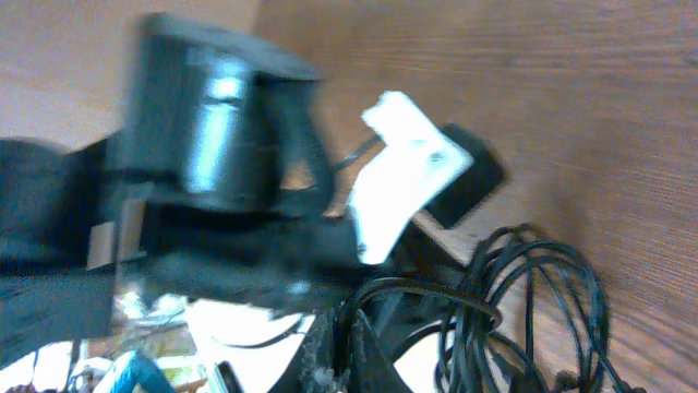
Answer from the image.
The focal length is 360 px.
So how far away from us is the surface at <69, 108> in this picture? 62.3 centimeters
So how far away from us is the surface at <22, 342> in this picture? 11.8 centimeters
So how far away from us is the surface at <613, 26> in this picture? 23.0 centimeters
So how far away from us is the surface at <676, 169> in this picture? 19.3 centimeters
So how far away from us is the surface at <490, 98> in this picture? 29.0 centimeters
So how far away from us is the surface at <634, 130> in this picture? 21.1 centimeters
